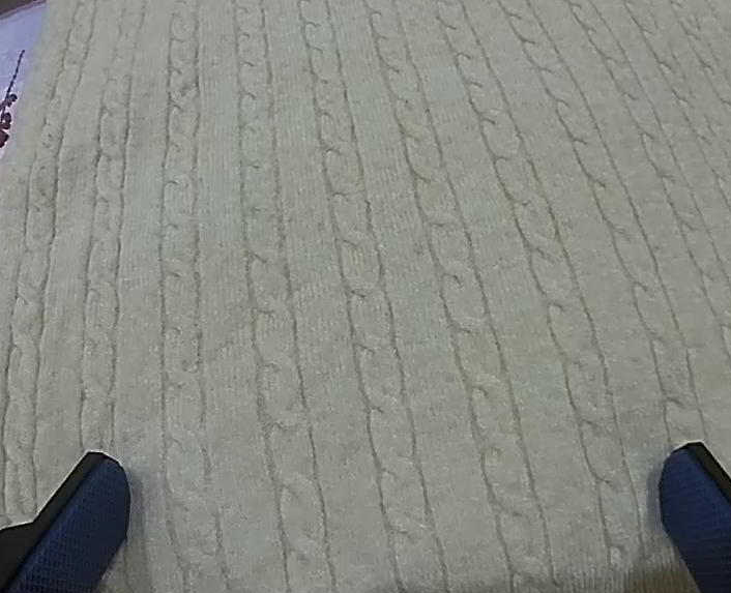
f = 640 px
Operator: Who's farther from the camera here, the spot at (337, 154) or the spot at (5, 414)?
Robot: spot at (337, 154)
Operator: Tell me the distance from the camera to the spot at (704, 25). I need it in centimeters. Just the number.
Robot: 16.2
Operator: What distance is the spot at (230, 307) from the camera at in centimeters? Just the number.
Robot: 12.6
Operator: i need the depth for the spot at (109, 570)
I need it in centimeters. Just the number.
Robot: 10.4
